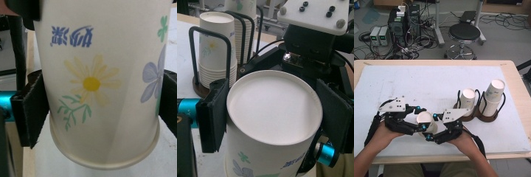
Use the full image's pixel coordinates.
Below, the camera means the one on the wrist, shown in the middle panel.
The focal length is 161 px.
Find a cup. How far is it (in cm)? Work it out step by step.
Position in the image: (274, 111)
Edge pixels: (228, 123), (320, 123)
Apparent span = 320 − 228 = 92 px
Physical span ≈ 4.8 cm
Depth = focal length × physical span ÷ apparent span = 161 × 4.8 ÷ 92 = 8.4 cm
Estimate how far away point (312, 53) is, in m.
0.146
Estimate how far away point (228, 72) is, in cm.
26.4
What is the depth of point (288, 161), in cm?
8.1
